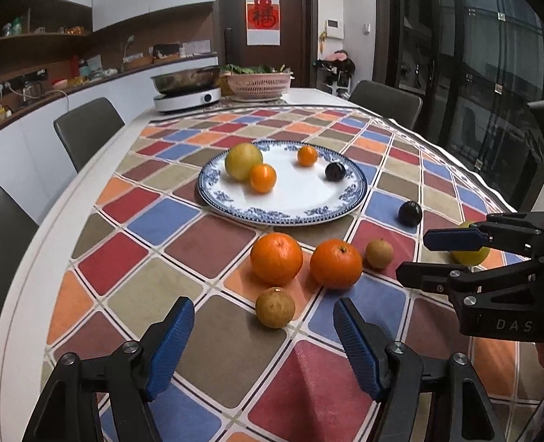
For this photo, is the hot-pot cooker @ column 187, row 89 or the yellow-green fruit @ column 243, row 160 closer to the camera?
yellow-green fruit
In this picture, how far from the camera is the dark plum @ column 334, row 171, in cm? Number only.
29.5
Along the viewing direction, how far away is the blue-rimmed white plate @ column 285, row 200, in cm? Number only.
26.8
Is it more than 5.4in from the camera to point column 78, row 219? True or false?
true
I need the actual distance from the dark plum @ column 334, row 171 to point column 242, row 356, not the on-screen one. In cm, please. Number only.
24.3
